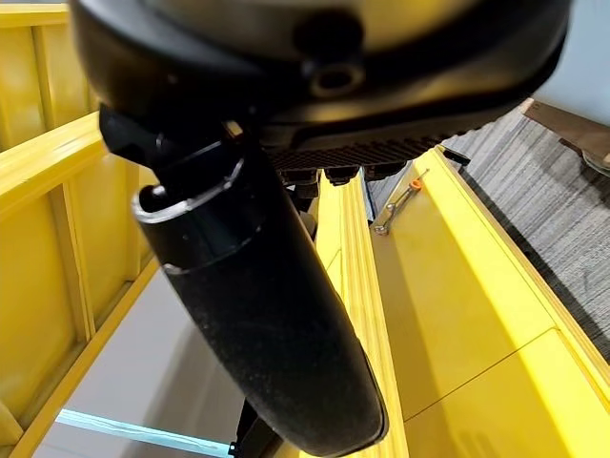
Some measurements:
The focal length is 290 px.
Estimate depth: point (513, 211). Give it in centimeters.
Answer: 88.2
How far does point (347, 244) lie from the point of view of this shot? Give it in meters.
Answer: 0.430
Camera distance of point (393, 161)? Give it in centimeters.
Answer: 8.4
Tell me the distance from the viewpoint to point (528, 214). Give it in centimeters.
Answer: 82.7
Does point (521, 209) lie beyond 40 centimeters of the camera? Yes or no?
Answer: Yes
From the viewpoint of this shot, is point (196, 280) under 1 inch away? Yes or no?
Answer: No
